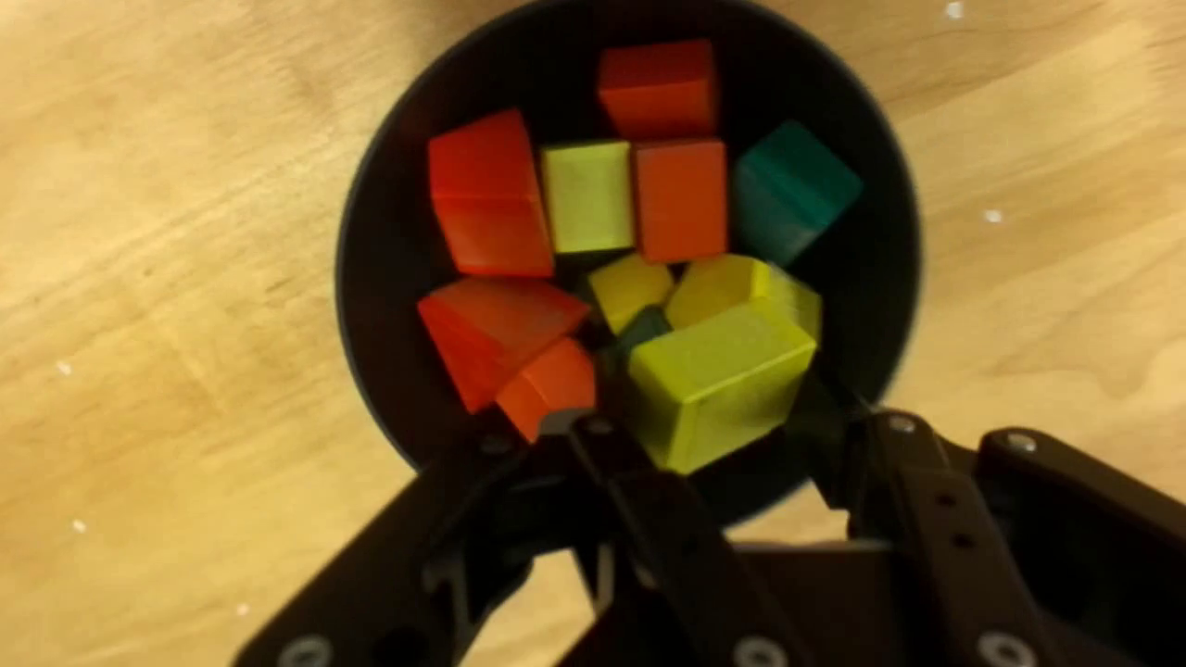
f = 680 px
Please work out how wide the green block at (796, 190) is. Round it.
4 centimeters.

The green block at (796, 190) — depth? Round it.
21 centimeters.

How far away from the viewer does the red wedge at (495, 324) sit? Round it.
22 centimeters.

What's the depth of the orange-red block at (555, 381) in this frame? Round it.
22 centimeters.

